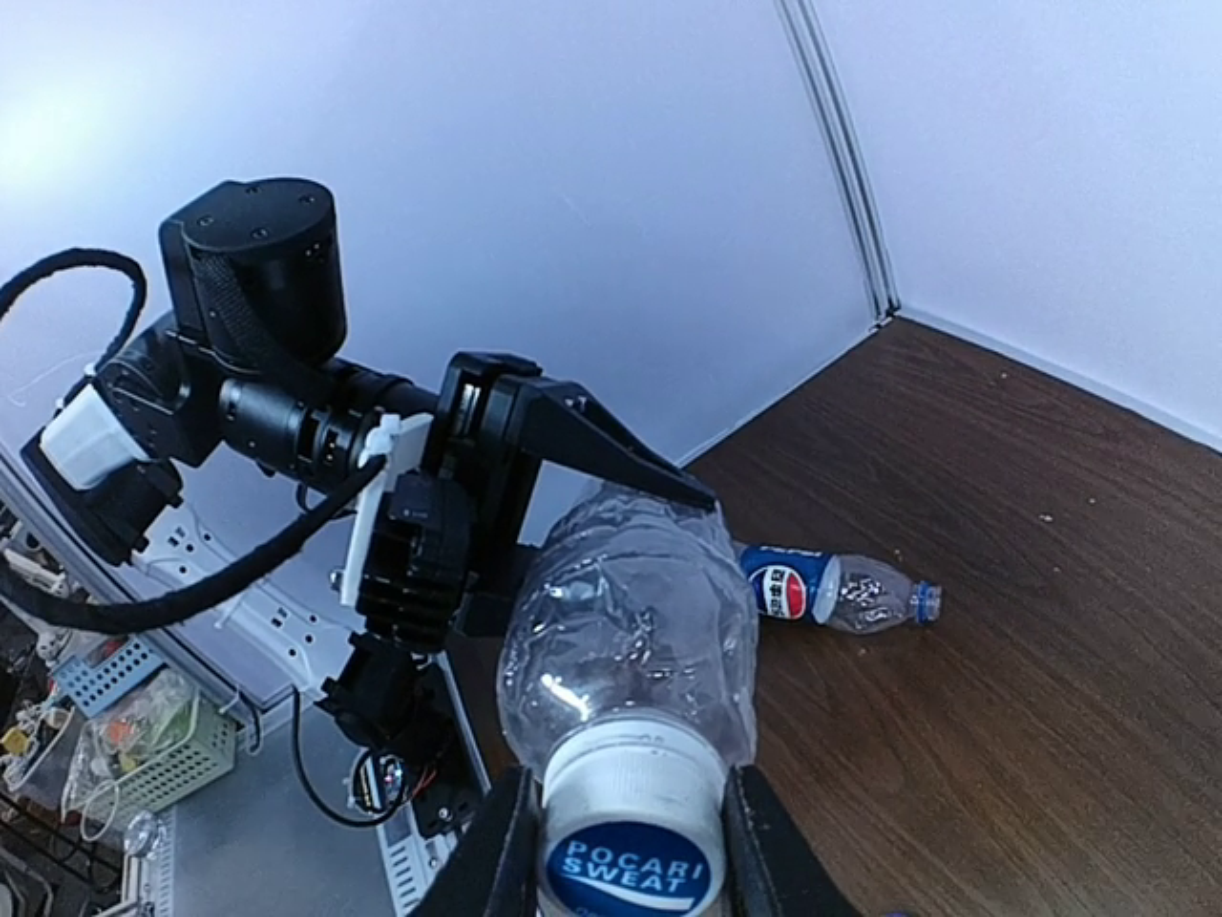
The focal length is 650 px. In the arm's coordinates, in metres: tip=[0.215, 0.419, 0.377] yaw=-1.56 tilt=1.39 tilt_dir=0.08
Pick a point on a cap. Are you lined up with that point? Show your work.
Cap: pixel (634, 784)
Going straight down, the gripper lands at: (630, 802)
Offset right in the image ≈ 0.005 m
Offset up in the image ≈ -0.003 m
Image right, in the arm's axes = (cos(yaw), sin(yaw)) = (cos(-1.56), sin(-1.56)) = (0.011, -1.000)
Image up, in the arm's axes = (-sin(yaw), cos(yaw)) = (1.000, 0.011)
Move = offset right × image right + offset up × image up = 0.005 × (0.011, -1.000) + (-0.003) × (1.000, 0.011) = (-0.003, -0.005) m
Target = tip + move = (0.215, 0.419) + (-0.003, -0.005) = (0.212, 0.414) m
Length of the move = √((-0.003)² + (-0.005)²) = 0.006 m
Lined up (within 0.02 m)? 0.006 < 0.02, so yes
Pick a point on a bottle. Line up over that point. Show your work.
Bottle: pixel (854, 593)
Going straight down, the gripper lands at: (630, 802)
Offset right in the image ≈ 0.059 m
Offset up in the image ≈ 0.281 m
Image right, in the arm's axes = (cos(yaw), sin(yaw)) = (cos(-1.56), sin(-1.56)) = (0.011, -1.000)
Image up, in the arm's axes = (-sin(yaw), cos(yaw)) = (1.000, 0.011)
Move = offset right × image right + offset up × image up = 0.059 × (0.011, -1.000) + 0.281 × (1.000, 0.011) = (0.282, -0.056) m
Target = tip + move = (0.215, 0.419) + (0.282, -0.056) = (0.497, 0.363) m
Length of the move = √(0.282² + (-0.056)²) = 0.288 m
Lined up before the move (within 0.02 m)? 0.288 ≥ 0.02, so no
